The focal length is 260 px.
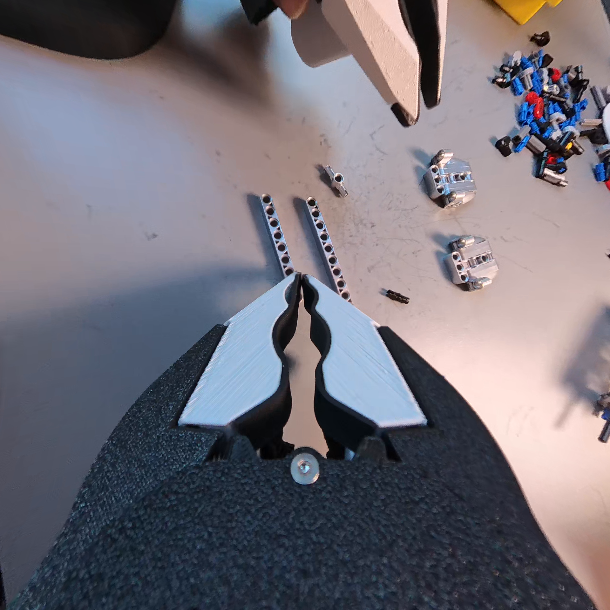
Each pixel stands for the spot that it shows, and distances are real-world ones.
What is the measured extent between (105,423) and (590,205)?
1.339 feet

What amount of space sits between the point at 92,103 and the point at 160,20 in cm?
6.9

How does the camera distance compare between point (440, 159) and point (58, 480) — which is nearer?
point (58, 480)

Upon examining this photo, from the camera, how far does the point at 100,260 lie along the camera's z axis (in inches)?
5.58

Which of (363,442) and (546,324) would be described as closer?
(363,442)

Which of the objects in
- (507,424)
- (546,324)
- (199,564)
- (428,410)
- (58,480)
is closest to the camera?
(199,564)

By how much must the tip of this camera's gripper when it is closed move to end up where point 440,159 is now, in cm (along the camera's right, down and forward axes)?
(10.0, -9.3, 3.7)

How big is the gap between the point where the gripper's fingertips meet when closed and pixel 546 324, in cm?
20.4

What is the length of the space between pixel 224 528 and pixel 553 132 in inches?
13.99

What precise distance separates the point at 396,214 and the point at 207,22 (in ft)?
0.602

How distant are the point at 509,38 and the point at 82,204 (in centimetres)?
38.3

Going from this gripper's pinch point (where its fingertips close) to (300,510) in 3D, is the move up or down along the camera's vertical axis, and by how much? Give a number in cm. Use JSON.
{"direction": "down", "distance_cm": 5.1}

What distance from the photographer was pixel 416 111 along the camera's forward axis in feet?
0.419

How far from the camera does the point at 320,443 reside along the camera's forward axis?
155 millimetres

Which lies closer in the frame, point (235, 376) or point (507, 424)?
point (235, 376)

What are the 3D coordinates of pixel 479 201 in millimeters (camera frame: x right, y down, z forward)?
(141, -84, 207)

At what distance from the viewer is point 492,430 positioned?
18.2cm

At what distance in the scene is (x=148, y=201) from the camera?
0.151m

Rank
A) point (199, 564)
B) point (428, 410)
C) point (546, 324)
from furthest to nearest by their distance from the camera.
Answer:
1. point (546, 324)
2. point (428, 410)
3. point (199, 564)

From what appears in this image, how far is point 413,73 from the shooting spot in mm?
116

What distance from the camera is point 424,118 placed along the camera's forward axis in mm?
205

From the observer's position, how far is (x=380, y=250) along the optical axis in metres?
0.181

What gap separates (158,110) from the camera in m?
0.159

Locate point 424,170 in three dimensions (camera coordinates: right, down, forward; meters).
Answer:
(0.093, -0.105, 0.199)

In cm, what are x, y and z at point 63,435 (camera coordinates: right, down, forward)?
(-12.1, 6.5, 12.8)

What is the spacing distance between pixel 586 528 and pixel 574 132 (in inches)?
12.55

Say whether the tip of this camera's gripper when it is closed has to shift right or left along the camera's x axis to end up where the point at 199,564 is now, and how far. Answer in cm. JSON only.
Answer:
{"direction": "left", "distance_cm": 1.7}
